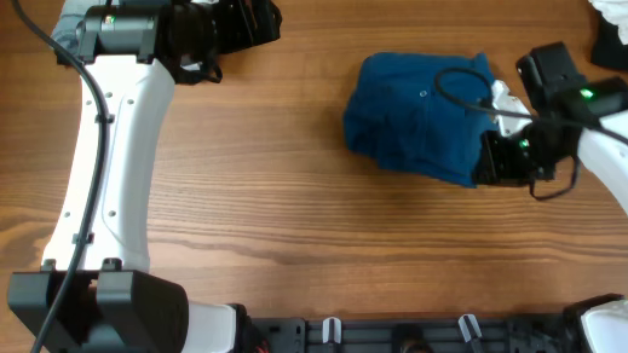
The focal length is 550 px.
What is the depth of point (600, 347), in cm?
64.9
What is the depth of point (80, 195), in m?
0.419
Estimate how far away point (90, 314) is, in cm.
44.0
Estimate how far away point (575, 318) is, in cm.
69.8
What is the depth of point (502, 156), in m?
0.703
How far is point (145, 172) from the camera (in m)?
0.460
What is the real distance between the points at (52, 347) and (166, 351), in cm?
8.5
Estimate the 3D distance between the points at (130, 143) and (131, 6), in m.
0.133
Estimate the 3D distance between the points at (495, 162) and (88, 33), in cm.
46.5
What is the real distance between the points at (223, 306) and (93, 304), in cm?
23.5
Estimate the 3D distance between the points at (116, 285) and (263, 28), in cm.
35.9
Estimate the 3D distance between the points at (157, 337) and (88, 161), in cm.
14.7
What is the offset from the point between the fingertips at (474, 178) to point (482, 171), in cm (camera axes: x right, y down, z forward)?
0.9, -1.1, -1.1
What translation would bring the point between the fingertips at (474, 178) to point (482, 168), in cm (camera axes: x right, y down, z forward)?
0.7, -1.5, -1.9
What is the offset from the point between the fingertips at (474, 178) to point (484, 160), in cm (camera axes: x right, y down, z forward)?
0.8, -2.8, -3.3
